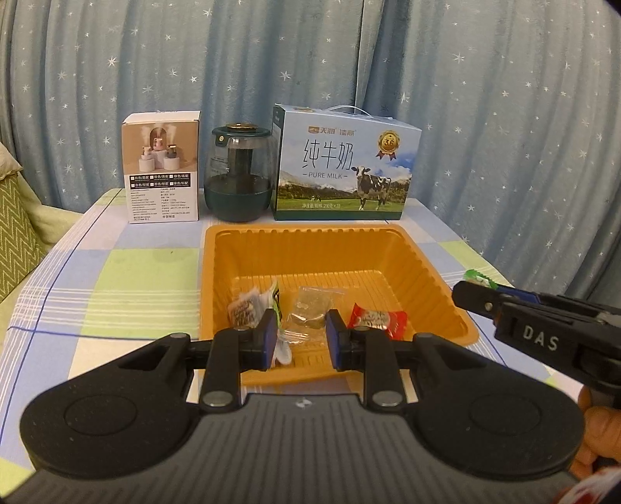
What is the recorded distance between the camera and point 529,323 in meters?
0.103

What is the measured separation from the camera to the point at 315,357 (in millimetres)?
285

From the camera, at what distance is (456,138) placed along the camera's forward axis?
0.691 m

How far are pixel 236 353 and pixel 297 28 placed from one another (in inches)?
32.51

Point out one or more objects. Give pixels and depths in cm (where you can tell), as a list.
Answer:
- cushioned seat [16, 233]
- white product box [163, 171]: 43.9 cm
- clear-wrapped brown snack [311, 310]
- blue milk carton box [343, 171]: 52.3 cm
- orange plastic tray [248, 264]: 37.8 cm
- red candy [374, 320]

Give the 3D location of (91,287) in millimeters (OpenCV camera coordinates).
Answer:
(-289, 57, 316)

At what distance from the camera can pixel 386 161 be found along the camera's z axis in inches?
20.96

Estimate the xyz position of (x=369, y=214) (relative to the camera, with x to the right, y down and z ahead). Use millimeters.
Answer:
(137, -65, 586)

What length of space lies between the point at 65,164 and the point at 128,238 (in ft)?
2.598

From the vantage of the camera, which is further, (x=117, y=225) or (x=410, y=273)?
(x=117, y=225)

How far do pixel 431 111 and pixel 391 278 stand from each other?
53.8 cm

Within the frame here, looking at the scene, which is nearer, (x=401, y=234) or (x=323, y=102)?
(x=401, y=234)

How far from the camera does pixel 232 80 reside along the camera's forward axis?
660 millimetres

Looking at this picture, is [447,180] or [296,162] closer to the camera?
[296,162]

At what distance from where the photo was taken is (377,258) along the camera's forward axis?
0.420 m

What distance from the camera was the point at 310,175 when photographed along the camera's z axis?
0.513 meters

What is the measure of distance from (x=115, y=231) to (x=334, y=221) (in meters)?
0.416

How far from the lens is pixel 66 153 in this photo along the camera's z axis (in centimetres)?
78.6
